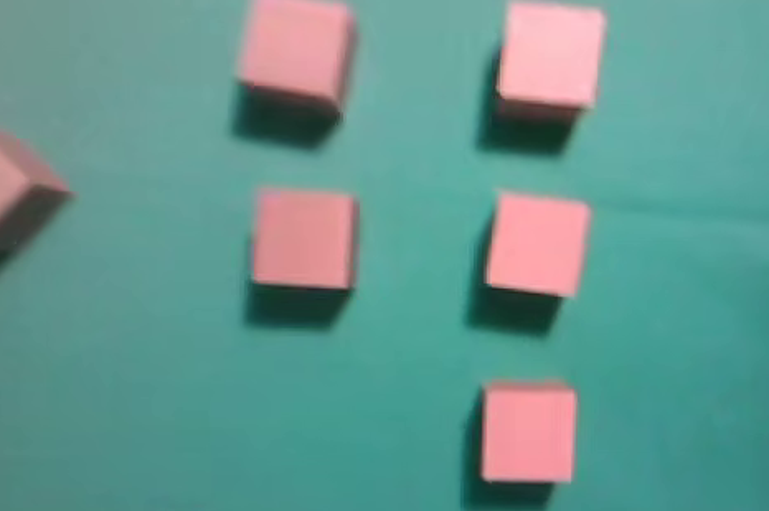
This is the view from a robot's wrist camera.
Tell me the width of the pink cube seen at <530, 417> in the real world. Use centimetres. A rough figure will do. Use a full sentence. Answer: Side to side, the width of the pink cube seen at <530, 417> is about 3 cm.
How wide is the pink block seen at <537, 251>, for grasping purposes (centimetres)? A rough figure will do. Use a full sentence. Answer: Side to side, the width of the pink block seen at <537, 251> is about 3 cm.
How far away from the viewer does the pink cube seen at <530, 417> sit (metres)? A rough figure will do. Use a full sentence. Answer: The pink cube seen at <530, 417> sits 0.26 m from the camera.
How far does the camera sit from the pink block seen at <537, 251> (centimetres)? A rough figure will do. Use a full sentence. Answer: Along the camera's viewing axis, the pink block seen at <537, 251> is 25 cm out.
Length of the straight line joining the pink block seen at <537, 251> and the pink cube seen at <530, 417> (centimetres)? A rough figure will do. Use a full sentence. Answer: Between the pink block seen at <537, 251> and the pink cube seen at <530, 417>, the distance is 5 cm.
